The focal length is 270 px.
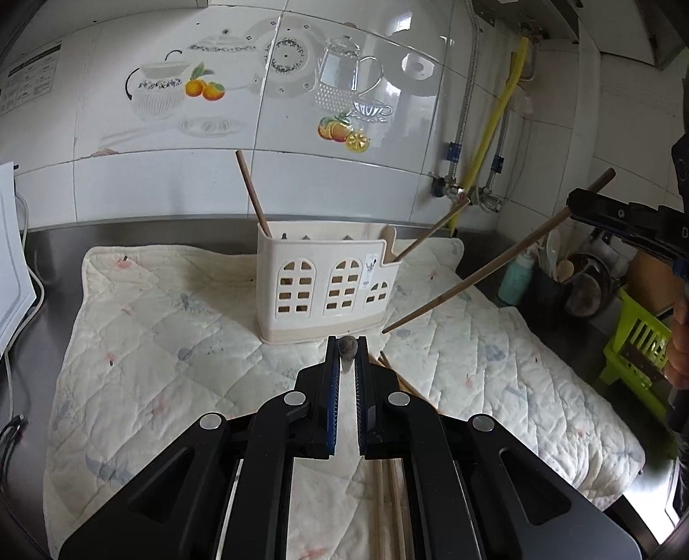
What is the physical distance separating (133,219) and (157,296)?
0.431ft

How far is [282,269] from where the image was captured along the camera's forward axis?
0.960ft

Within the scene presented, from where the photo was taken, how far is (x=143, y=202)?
1.113 feet

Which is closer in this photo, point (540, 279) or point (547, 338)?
point (547, 338)

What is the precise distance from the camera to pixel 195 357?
282mm

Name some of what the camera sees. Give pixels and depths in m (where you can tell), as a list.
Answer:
- green rack (639, 339)
- quilted mat (169, 344): 0.286 m
- white plastic utensil holder (326, 284): 0.326 m
- steel counter (45, 237)
- chopstick (347, 347): 0.119 m

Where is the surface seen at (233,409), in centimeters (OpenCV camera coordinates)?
(-11.2, 13.0, 23.7)

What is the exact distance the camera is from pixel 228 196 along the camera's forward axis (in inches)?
15.72

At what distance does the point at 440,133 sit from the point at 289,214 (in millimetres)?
352

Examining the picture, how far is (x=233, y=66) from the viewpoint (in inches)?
11.47

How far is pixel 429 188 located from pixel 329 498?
56.5 cm

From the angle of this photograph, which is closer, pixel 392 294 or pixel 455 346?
pixel 455 346

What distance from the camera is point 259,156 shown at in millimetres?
388

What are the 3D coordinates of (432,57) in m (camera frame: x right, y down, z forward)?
(0.173, -0.441, 0.386)

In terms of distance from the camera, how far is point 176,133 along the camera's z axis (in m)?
0.311

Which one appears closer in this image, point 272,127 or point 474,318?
point 272,127

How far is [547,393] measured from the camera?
0.308m

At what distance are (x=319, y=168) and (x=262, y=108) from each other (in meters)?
0.143
